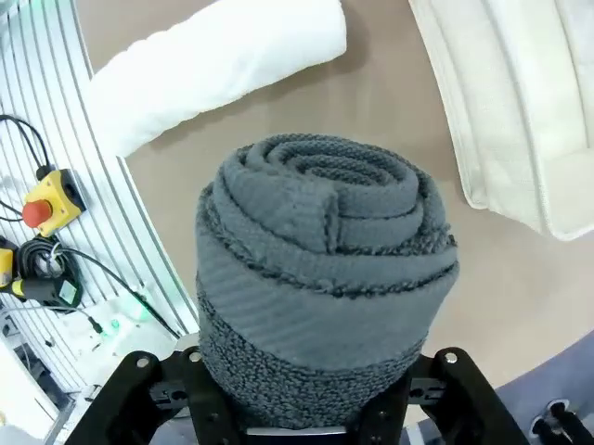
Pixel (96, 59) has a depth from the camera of 10.7 in.
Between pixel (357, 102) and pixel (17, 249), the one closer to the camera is pixel (357, 102).
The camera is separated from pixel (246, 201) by 2.9 in.
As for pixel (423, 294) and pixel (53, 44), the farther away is pixel (53, 44).
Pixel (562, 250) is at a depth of 13.3 in.
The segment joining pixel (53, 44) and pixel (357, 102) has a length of 19.6 in.
